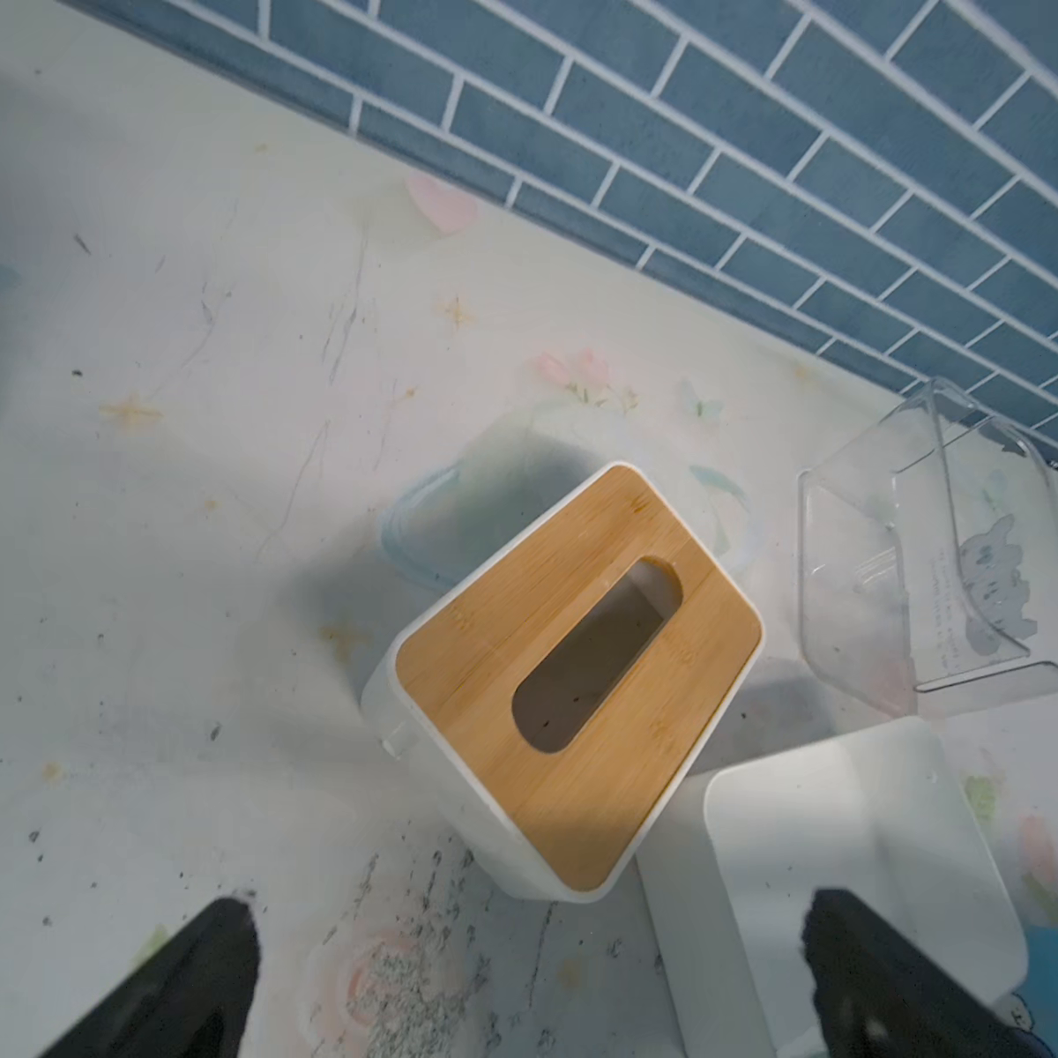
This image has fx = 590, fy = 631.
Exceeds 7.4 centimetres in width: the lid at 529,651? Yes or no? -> Yes
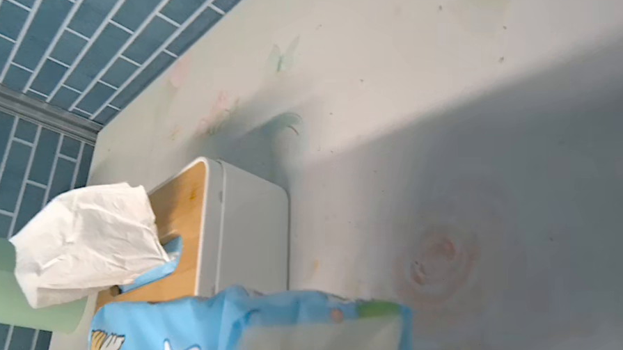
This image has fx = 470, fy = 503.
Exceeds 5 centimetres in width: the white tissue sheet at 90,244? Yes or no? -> Yes
